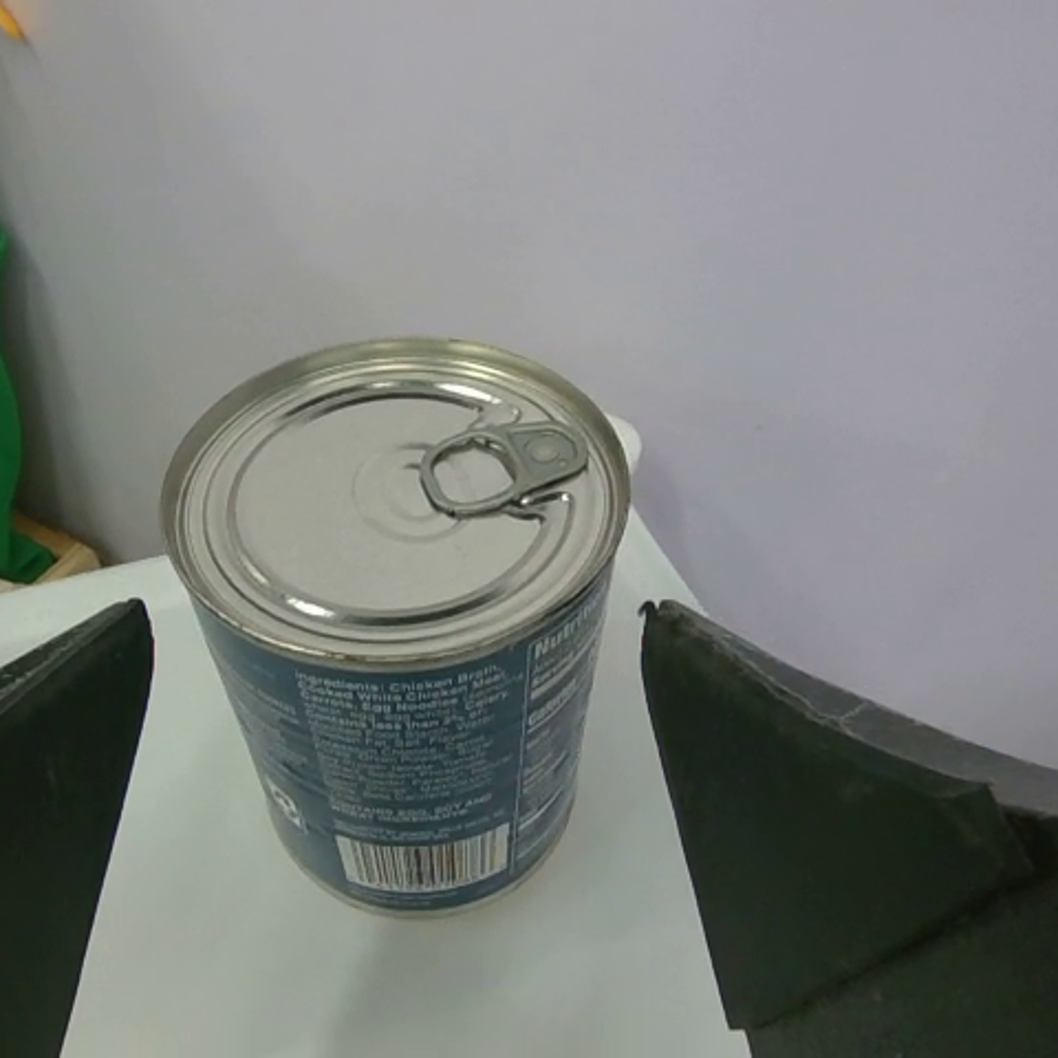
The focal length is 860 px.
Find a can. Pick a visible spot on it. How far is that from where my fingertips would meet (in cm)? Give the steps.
Where the fingertips would meet: pixel (392, 629), depth ≈ 14.9 cm
Can: pixel (395, 512), depth ≈ 15.7 cm
Ahead = object depth - fingertip depth = 15.7 - 14.9 = 0.8 cm
Right of the fingertips ≈ 0.0 cm
Down from the fingertips ≈ -2.0 cm
Straight-line distance = √(ahead² + right² + down²) = √(0.8² + 0.0² + (-2.0)²) = 2.2 cm
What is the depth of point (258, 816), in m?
0.229
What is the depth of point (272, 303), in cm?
40.9
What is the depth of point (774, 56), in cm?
24.4
